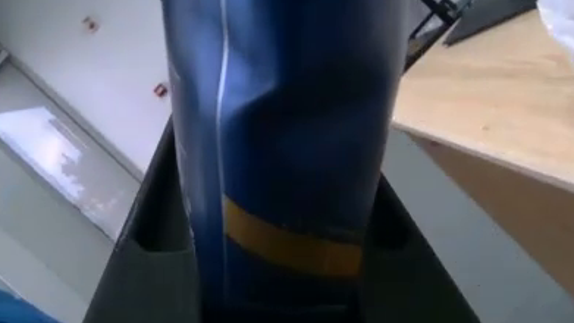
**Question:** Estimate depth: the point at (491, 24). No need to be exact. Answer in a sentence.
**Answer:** Seen from the camera, the point at (491, 24) lies at a depth of 35 inches.

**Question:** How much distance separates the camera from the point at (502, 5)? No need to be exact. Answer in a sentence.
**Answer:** From the lens, the point at (502, 5) is about 35 inches away.

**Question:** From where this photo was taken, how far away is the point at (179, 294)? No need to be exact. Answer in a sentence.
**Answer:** The depth of the point at (179, 294) is 3 inches.

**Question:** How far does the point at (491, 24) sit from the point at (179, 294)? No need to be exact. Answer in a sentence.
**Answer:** The estimated distance from the point at (491, 24) to the point at (179, 294) is 36 inches.

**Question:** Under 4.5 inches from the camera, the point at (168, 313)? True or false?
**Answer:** True

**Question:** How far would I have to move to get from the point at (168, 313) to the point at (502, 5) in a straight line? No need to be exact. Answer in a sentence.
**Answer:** In the real scene, the point at (168, 313) and the point at (502, 5) are separated by 38 inches, point to point.

